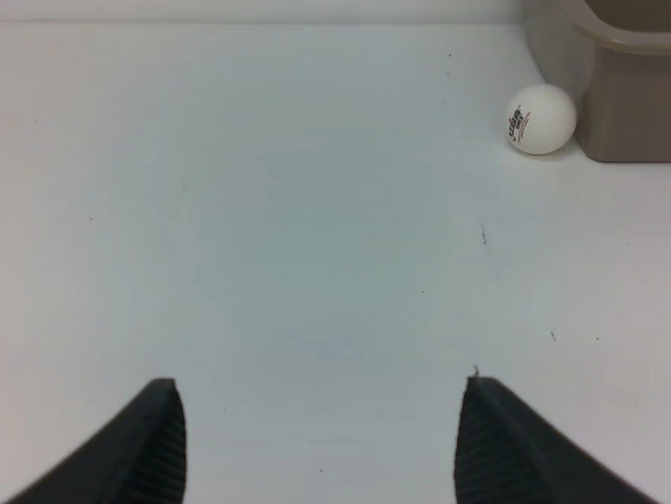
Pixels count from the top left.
How far is the spot at (11, 203) from the lone ball at (540, 119), in cm? Say it as you would aloud. Answer: twenty-nine centimetres
From this vantage point, how far off is the lone ball at (540, 119), in cm? Say it as you would aloud. Answer: forty centimetres
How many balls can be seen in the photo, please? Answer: There is one ball.
what depth is the spot at (96, 371) at
(Unit: cm) Say it as you would aloud. Answer: twenty-nine centimetres
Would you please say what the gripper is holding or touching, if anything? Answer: Nothing
For this image, determine the depth of the spot at (208, 154). (Unit: cm) Say it as you would aloud. Answer: forty-one centimetres
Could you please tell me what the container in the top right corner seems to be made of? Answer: Probably plastic
